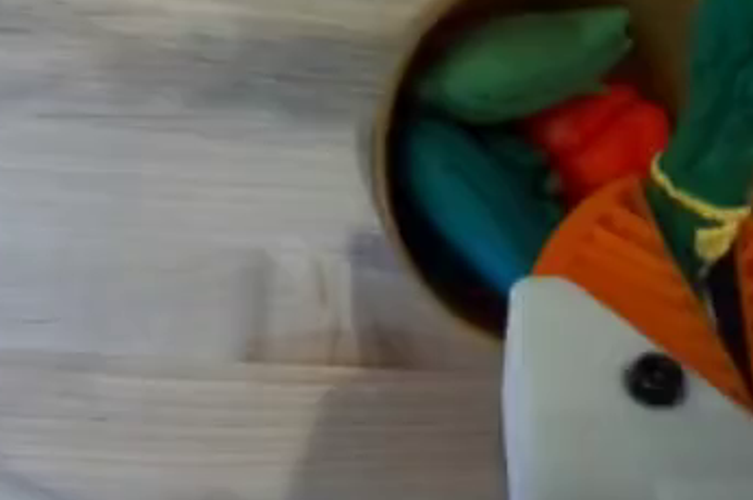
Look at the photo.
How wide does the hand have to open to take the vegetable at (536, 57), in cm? 3.4 cm
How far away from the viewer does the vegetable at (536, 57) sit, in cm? 27.2 cm
